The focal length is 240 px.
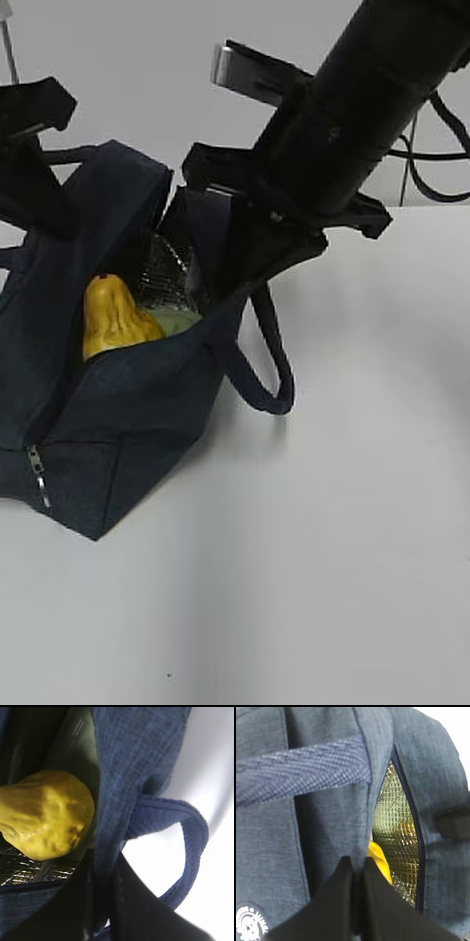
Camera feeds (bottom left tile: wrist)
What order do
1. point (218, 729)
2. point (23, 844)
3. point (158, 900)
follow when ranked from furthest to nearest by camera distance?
point (218, 729) > point (23, 844) > point (158, 900)

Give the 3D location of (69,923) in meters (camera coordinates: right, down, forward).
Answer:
(-0.012, 0.026, 0.063)

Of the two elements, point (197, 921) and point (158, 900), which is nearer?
point (158, 900)

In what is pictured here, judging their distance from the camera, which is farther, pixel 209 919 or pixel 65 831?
pixel 209 919

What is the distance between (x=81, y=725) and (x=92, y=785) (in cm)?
5.2

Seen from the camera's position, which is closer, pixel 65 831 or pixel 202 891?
pixel 65 831

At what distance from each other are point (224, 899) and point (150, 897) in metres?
0.199

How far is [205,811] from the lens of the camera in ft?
0.775

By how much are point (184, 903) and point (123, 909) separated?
0.703 feet

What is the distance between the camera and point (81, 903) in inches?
2.90

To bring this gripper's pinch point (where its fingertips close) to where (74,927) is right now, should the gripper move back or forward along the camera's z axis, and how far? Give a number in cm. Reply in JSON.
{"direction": "back", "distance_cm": 6.1}

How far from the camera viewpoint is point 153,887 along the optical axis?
279mm

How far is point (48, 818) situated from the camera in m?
0.155

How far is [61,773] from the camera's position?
0.598 feet

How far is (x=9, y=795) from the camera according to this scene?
0.473ft

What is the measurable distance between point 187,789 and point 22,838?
16.2 centimetres

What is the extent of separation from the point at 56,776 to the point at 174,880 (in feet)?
0.557

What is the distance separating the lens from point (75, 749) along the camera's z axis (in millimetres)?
208

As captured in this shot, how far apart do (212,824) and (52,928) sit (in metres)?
0.207

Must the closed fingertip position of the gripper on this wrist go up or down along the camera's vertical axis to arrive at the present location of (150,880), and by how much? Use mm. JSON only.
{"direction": "down", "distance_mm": 44}

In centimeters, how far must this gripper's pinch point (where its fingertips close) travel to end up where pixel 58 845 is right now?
5.3

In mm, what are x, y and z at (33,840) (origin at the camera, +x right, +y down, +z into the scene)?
(-55, 11, 155)

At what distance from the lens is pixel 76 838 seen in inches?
6.73

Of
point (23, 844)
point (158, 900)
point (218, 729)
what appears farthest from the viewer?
point (218, 729)

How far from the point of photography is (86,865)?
0.098 meters

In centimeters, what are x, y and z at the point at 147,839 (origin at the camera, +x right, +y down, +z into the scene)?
(3.3, 1.8, 27.0)

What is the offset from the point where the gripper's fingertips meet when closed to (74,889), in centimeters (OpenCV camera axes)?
(-0.7, 0.1, -4.0)
